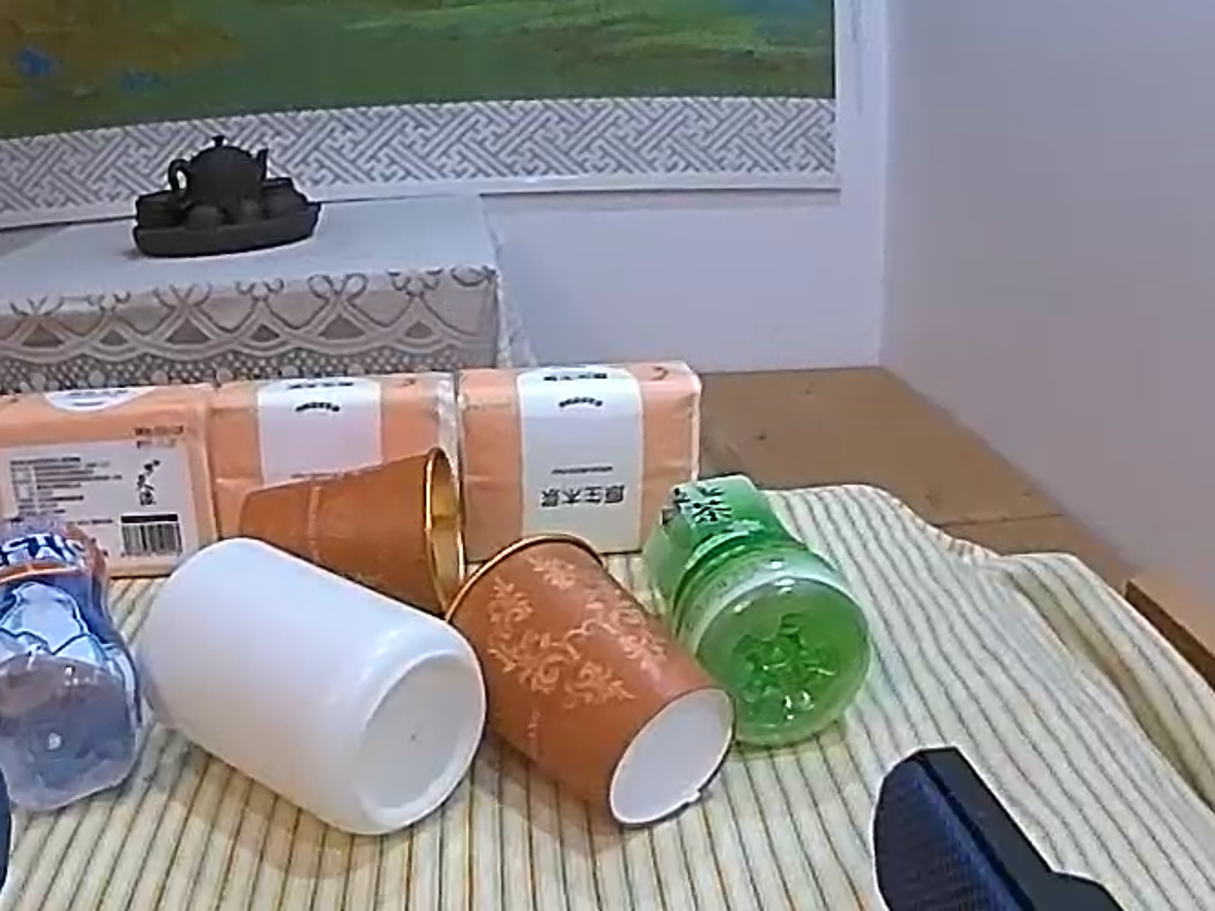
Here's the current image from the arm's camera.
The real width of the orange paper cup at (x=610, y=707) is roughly 6.0 cm.
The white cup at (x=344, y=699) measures 6.9 cm across.
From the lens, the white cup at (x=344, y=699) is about 31.3 cm away.
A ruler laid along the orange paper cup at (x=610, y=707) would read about 10.3 cm.
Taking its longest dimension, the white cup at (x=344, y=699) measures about 11.6 cm.
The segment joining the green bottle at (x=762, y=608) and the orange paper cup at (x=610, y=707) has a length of 6.9 cm.
